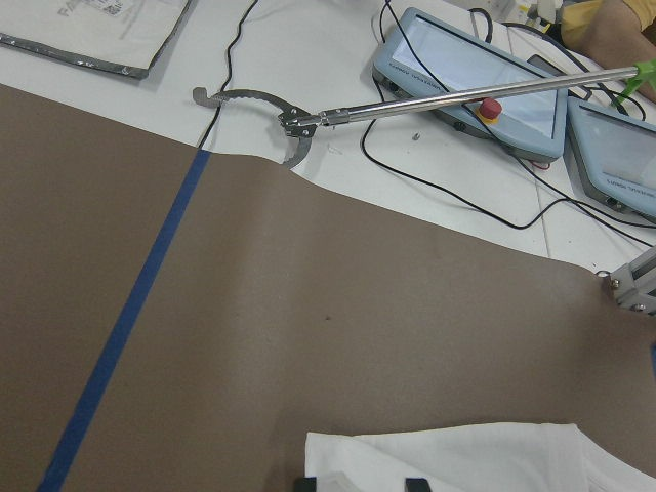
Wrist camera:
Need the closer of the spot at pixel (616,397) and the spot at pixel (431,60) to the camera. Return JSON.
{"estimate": "spot at pixel (616,397)"}
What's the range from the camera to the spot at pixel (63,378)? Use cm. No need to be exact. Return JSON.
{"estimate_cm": 25}
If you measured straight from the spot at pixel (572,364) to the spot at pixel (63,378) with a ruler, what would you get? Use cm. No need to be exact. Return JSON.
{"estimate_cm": 35}
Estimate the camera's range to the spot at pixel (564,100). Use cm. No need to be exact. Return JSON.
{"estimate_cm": 76}
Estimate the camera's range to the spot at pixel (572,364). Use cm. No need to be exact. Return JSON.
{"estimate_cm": 36}
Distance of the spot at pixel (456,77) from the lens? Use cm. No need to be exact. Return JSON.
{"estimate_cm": 71}
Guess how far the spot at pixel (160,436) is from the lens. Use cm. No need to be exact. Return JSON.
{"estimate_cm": 25}
